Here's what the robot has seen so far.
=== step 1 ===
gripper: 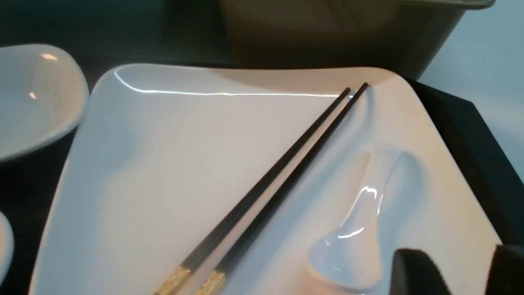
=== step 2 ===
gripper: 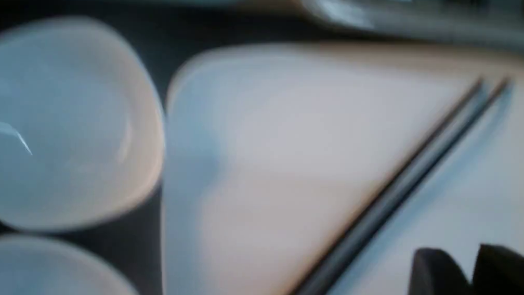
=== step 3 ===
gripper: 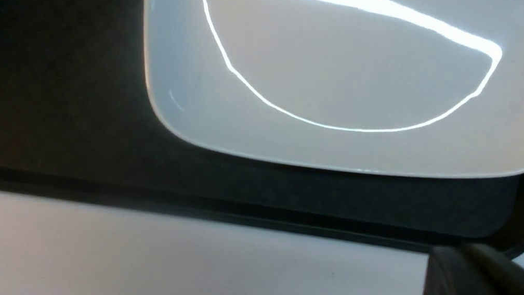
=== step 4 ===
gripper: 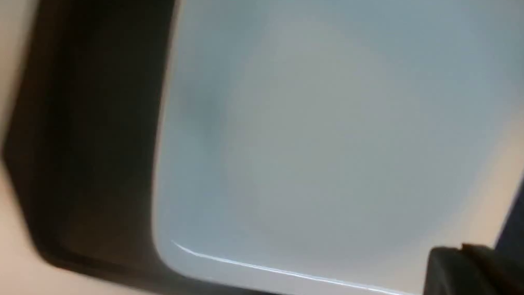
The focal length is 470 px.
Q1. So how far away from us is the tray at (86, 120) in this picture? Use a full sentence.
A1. The distance between the lens and the tray at (86, 120) is 36.9 centimeters.

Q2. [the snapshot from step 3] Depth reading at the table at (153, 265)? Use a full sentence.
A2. The depth of the table at (153, 265) is 28.5 centimeters.

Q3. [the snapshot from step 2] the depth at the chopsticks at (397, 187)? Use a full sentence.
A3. In camera coordinates, the chopsticks at (397, 187) has a depth of 28.9 centimeters.

